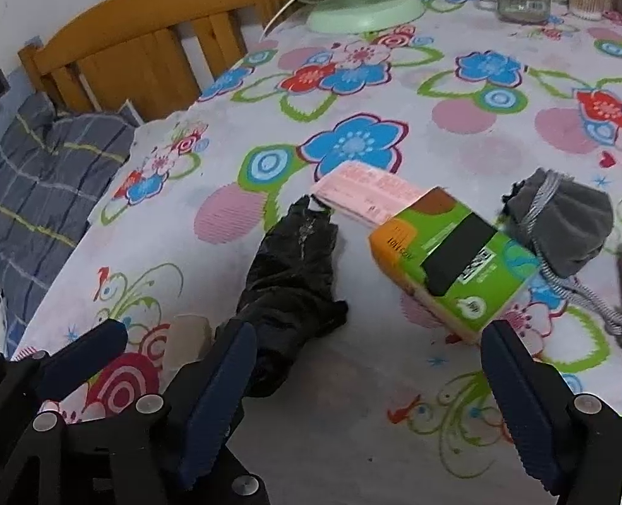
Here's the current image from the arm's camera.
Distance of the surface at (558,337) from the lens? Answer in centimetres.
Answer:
15.8 cm
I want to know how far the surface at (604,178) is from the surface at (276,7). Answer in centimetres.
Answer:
60.0 cm
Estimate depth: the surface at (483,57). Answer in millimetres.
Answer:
337 mm
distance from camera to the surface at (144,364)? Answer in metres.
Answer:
0.212 m
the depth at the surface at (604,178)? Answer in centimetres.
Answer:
20.6 cm
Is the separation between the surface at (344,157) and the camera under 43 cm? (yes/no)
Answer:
yes
